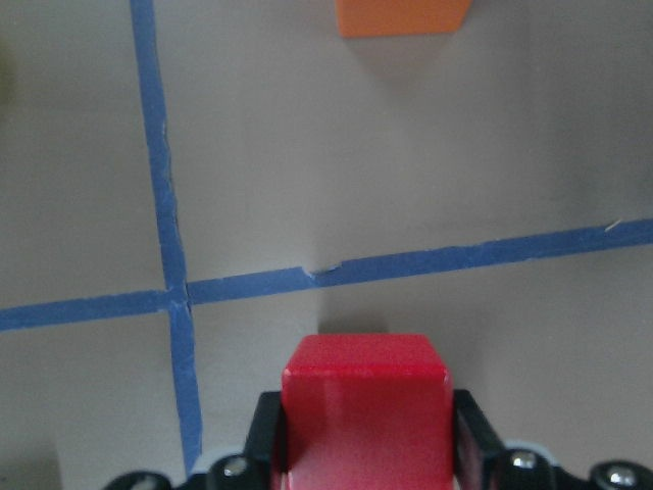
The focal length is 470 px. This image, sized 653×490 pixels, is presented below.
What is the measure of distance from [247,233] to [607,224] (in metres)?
0.15

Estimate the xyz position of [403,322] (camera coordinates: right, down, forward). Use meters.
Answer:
(0.031, 0.032, 0.196)

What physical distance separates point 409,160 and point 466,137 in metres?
0.03

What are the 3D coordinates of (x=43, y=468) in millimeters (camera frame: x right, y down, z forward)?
(-124, 97, 204)

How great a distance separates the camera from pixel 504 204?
0.19 metres

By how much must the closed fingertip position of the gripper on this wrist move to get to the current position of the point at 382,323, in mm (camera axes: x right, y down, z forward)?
(10, -25, 36)

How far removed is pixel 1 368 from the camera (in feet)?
0.67

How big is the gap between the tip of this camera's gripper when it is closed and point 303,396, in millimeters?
28

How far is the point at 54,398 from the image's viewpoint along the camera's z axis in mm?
204

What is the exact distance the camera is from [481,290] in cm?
19.4

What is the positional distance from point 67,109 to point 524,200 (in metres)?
0.20

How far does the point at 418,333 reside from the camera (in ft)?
0.64

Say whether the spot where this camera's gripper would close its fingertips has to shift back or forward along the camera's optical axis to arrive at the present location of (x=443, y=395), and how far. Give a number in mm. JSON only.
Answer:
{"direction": "back", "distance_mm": 20}

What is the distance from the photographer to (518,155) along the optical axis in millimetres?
193

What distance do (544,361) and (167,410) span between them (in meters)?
0.16

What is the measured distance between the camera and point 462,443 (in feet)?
0.45

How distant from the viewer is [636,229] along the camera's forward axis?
0.19m

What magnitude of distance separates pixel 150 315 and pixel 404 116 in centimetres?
13.5

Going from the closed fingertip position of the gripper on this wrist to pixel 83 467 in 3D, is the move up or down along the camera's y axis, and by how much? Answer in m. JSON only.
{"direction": "down", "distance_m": 0.038}

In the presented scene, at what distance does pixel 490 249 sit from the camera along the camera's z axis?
194mm

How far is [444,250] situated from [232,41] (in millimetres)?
125

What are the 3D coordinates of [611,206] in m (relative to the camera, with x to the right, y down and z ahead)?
(0.114, -0.015, 0.191)
